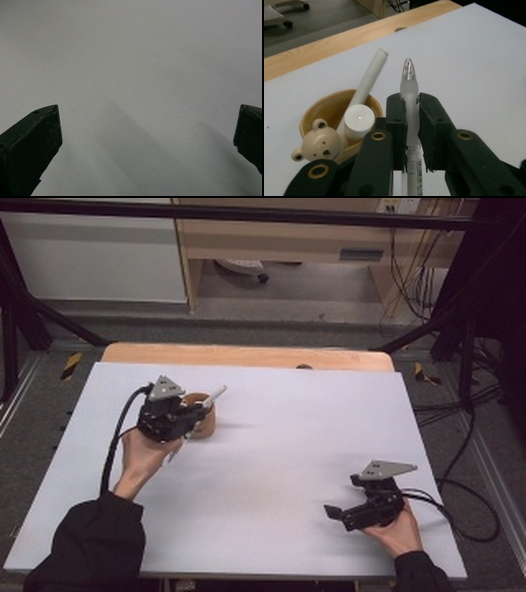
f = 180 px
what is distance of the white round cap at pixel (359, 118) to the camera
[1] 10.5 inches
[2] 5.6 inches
2
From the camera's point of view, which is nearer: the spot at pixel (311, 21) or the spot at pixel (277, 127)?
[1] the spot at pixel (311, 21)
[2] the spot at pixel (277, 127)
2
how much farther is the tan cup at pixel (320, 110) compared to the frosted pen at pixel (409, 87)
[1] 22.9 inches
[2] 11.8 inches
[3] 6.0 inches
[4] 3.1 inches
4
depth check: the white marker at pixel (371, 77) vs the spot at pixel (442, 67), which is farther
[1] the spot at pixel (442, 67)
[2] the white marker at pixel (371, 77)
1
